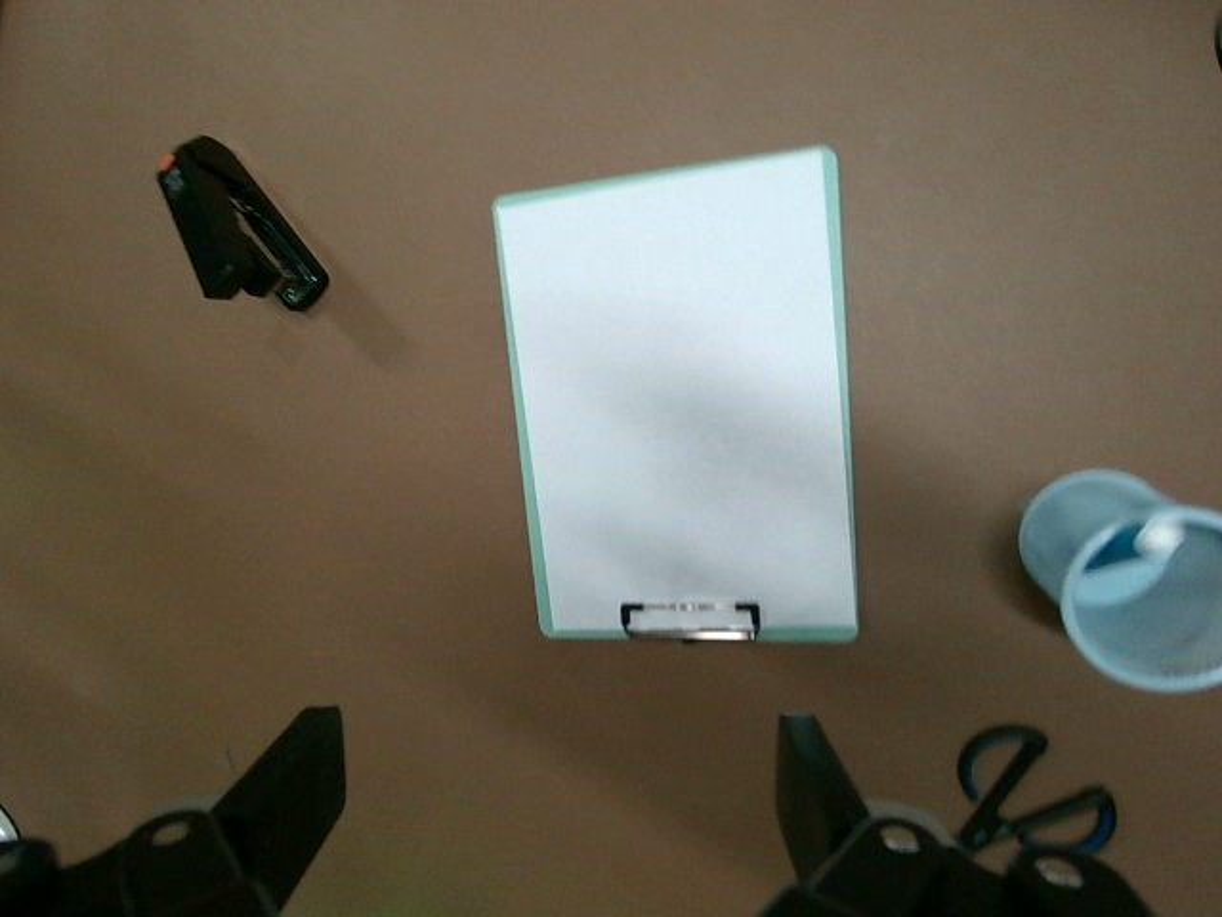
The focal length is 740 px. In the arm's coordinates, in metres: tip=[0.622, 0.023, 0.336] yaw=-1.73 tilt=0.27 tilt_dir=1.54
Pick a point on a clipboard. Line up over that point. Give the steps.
Clipboard: pixel (676, 295)
Where the gripper would land: (728, 477)
Offset right in the picture ≈ -0.034 m
Offset up in the picture ≈ 0.118 m
Picture right, in the arm's axes = (cos(yaw), sin(yaw)) = (cos(-1.73), sin(-1.73)) = (-0.159, -0.987)
Picture up, in the arm's axes = (-sin(yaw), cos(yaw)) = (0.987, -0.159)
Move = offset right * picture right + offset up * picture up = -0.034 * (-0.159, -0.987) + 0.118 * (0.987, -0.159) = (0.122, 0.015) m
New position = tip + move = (0.622, 0.023) + (0.122, 0.015) = (0.744, 0.038) m
Length of the move = sqrt(0.122^2 + 0.015^2) = 0.123 m
Already lined up (within 0.02 m)? 0.123 >= 0.02, so no
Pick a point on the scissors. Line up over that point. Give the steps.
Scissors: pixel (986, 830)
Where the gripper would land: (728, 477)
Offset right in the picture ≈ 0.172 m
Offset up in the picture ≈ -0.228 m
Picture right, in the arm's axes = (cos(yaw), sin(yaw)) = (cos(-1.73), sin(-1.73)) = (-0.159, -0.987)
Picture up, in the arm's axes = (-sin(yaw), cos(yaw)) = (0.987, -0.159)
Move = offset right * picture right + offset up * picture up = 0.172 * (-0.159, -0.987) + (-0.228) * (0.987, -0.159) = (-0.252, -0.134) m
New position = tip + move = (0.622, 0.023) + (-0.252, -0.134) = (0.370, -0.111) m
Length of the move = sqrt((-0.252)^2 + (-0.134)^2) = 0.285 m
Already lined up (within 0.02 m)? 0.285 >= 0.02, so no
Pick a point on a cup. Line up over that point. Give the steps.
Cup: pixel (1121, 554)
Where the gripper would land: (728, 477)
Offset right in the picture ≈ 0.230 m
Offset up in the picture ≈ -0.036 m
Picture right, in the arm's axes = (cos(yaw), sin(yaw)) = (cos(-1.73), sin(-1.73)) = (-0.159, -0.987)
Picture up, in the arm's axes = (-sin(yaw), cos(yaw)) = (0.987, -0.159)
Move = offset right * picture right + offset up * picture up = 0.230 * (-0.159, -0.987) + (-0.036) * (0.987, -0.159) = (-0.072, -0.221) m
New position = tip + move = (0.622, 0.023) + (-0.072, -0.221) = (0.550, -0.198) m
Length of the move = sqrt((-0.072)^2 + (-0.221)^2) = 0.232 m
Already lined up (within 0.02 m)? 0.232 >= 0.02, so no
